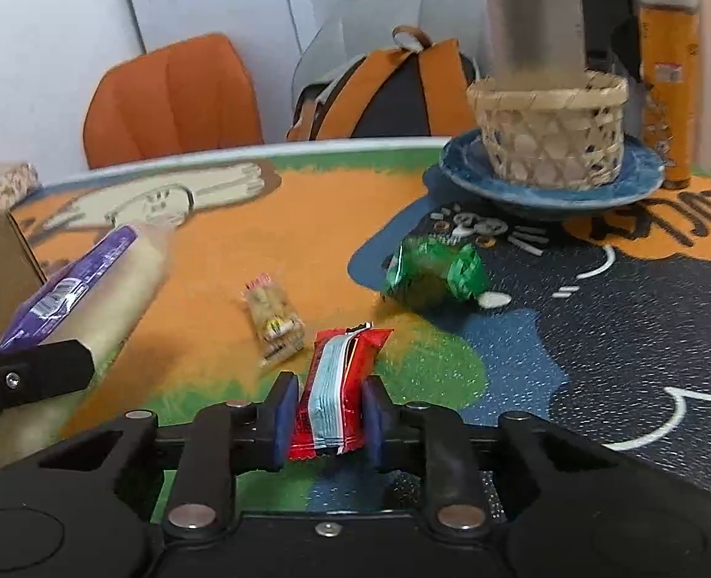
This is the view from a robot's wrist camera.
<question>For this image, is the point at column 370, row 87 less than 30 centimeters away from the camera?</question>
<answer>No.</answer>
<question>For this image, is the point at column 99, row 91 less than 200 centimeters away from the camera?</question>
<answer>Yes.</answer>
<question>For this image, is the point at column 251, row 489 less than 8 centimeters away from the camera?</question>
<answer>No.</answer>
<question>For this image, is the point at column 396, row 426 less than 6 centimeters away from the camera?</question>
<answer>No.</answer>
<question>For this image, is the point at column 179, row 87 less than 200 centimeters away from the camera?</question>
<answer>Yes.</answer>
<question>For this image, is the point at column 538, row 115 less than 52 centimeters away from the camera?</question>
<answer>Yes.</answer>
